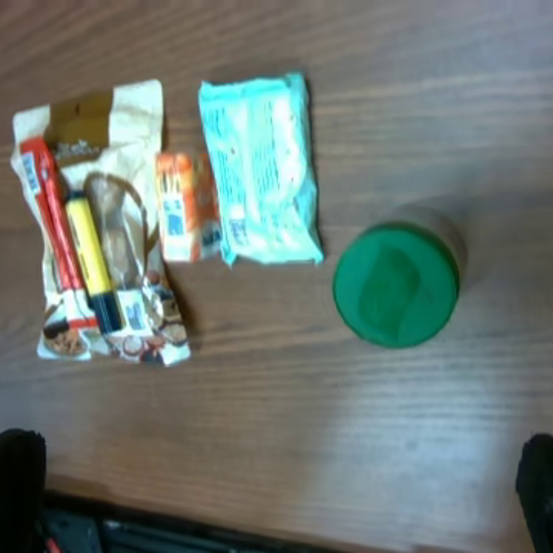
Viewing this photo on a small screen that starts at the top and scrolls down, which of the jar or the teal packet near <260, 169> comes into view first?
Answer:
The teal packet.
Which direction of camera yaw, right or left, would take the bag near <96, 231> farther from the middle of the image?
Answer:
Right.
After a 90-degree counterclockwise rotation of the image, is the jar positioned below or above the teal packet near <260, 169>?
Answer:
Above.
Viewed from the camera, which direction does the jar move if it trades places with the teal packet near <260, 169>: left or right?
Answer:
Left.
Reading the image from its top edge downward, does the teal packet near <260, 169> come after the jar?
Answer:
No.
